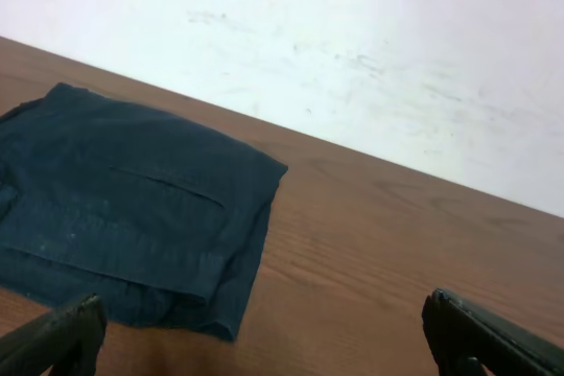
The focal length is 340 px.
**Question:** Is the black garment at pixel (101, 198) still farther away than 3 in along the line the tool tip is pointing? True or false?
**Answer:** True

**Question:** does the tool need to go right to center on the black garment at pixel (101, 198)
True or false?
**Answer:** False

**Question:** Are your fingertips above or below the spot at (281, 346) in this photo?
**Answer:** Above

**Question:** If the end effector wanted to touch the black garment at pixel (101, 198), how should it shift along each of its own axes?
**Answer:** 5.1 in left, 2.1 in down and 6.6 in forward

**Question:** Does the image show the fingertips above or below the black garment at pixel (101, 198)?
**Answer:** Below

